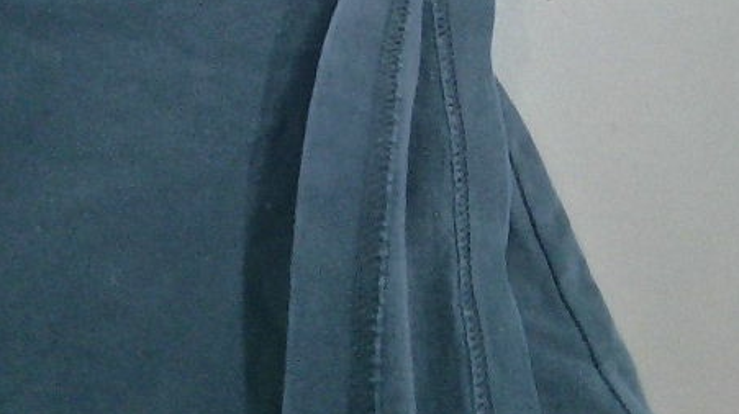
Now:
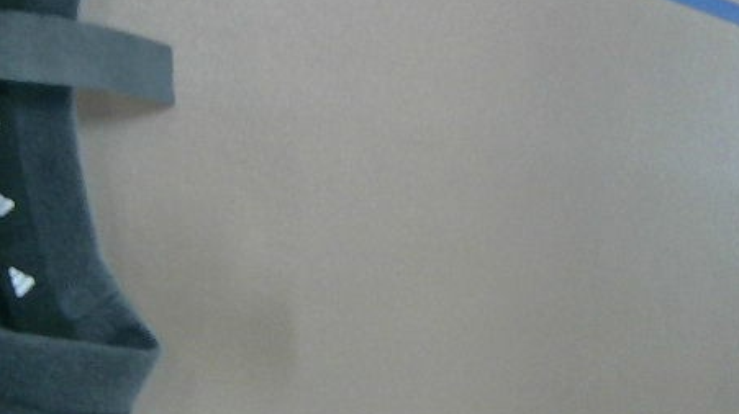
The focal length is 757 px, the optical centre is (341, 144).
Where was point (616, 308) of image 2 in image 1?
out of view
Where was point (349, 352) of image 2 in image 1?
out of view
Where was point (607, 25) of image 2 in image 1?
out of view
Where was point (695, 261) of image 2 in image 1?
out of view
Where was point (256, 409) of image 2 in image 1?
out of view
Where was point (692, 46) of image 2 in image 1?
out of view
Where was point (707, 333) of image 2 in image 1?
out of view
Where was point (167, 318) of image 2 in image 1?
out of view
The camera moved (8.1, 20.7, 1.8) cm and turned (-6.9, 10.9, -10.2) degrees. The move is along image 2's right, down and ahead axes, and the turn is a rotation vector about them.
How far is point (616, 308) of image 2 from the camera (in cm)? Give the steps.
Match in image 1: out of view, so can't triangulate
Depth ≈ 27.6 cm
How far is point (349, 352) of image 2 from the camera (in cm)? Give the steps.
Match in image 1: out of view, so can't triangulate
Depth ≈ 21.8 cm
